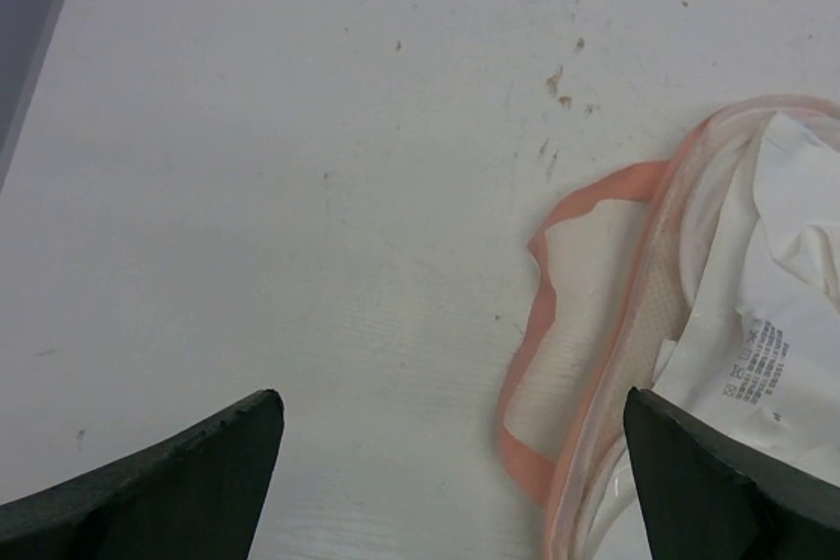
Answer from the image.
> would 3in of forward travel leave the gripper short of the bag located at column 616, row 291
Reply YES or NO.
YES
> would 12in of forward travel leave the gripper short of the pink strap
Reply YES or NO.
NO
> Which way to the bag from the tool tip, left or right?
right
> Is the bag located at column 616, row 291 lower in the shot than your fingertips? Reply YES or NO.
NO
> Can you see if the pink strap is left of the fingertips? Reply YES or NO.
NO
